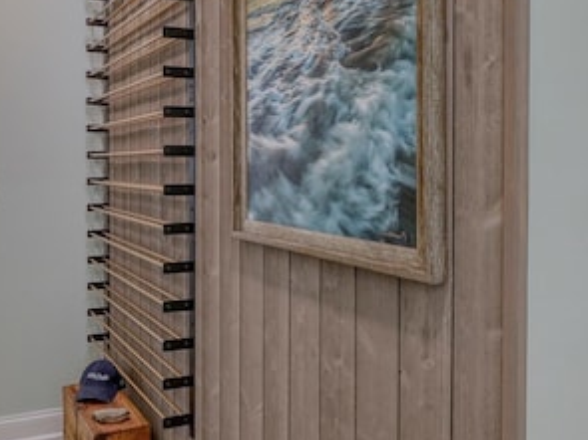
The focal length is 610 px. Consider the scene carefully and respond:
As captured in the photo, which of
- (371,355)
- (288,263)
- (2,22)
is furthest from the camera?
(2,22)

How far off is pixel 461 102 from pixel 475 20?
0.46 ft

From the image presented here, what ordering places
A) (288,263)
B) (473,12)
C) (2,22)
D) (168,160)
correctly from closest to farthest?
(473,12) → (288,263) → (168,160) → (2,22)

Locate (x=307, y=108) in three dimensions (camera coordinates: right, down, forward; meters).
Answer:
(0.03, -0.27, 1.46)

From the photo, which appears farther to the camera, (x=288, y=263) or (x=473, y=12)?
(x=288, y=263)

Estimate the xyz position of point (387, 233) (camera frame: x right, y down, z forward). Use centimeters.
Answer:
(17, 2, 126)

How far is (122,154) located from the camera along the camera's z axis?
2.50 meters

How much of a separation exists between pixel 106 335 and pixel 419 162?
2192mm

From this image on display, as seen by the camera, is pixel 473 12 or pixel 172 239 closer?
pixel 473 12

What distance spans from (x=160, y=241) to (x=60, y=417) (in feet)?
4.43

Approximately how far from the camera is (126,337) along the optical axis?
104 inches

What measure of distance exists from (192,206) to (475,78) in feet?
3.92

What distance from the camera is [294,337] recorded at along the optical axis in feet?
5.29

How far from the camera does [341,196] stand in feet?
4.51

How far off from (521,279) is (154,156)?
4.82 ft

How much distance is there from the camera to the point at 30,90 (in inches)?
112

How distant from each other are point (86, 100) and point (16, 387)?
4.89ft

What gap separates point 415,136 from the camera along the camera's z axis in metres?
1.19

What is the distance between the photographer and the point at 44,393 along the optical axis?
9.86ft

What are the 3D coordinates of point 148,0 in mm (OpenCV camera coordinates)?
(-580, -877, 2321)

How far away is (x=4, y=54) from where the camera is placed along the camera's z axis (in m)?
2.76

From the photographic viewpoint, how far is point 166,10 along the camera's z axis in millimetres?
2173

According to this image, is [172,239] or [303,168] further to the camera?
[172,239]
